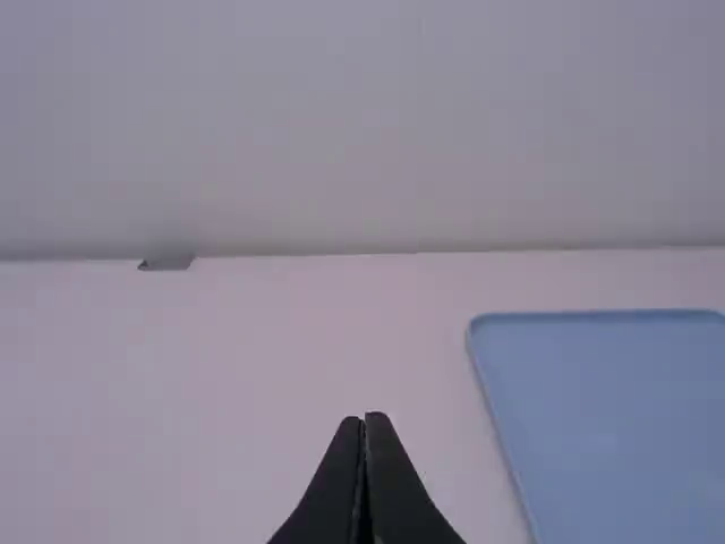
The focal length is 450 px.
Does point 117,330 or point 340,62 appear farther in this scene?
point 340,62

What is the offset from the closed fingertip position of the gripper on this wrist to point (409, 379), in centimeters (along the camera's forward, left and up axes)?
(28.4, -3.8, -5.2)

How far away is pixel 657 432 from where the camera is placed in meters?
0.329

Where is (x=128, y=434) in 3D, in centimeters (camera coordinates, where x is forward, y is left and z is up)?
(33.2, 17.7, -11.8)

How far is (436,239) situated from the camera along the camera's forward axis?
0.606 m

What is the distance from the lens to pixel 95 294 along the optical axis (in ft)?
1.647

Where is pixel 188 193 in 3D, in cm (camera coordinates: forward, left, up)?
(56.5, 22.3, 10.7)

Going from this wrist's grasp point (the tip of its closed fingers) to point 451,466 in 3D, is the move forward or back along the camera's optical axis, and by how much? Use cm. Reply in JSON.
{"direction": "forward", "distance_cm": 21.1}

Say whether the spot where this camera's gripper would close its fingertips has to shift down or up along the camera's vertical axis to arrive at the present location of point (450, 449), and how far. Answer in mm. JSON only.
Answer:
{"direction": "down", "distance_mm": 89}

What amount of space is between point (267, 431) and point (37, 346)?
0.852ft

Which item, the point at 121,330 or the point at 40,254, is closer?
the point at 121,330

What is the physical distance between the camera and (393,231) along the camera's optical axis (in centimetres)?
59.8

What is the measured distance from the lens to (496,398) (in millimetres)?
360

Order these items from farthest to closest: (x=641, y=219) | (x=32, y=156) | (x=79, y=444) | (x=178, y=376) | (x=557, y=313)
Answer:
(x=641, y=219)
(x=32, y=156)
(x=557, y=313)
(x=178, y=376)
(x=79, y=444)

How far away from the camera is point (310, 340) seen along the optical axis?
0.425 m

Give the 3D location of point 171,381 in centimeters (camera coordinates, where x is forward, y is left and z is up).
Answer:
(38.0, 16.5, -8.9)

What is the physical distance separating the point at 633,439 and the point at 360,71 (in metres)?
0.443

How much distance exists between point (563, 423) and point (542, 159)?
13.68 inches

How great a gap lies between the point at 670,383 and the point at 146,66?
2.004ft

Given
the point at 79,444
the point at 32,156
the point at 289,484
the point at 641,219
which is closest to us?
the point at 289,484

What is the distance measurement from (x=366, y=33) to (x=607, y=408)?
437 millimetres

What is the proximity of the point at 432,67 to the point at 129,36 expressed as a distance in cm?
33.4

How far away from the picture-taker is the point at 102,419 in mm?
344

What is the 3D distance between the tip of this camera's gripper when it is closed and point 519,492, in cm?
23.9

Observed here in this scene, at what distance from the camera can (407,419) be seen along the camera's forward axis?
1.121 feet

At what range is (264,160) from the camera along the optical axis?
1.796 ft

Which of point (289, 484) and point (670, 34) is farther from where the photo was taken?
point (670, 34)
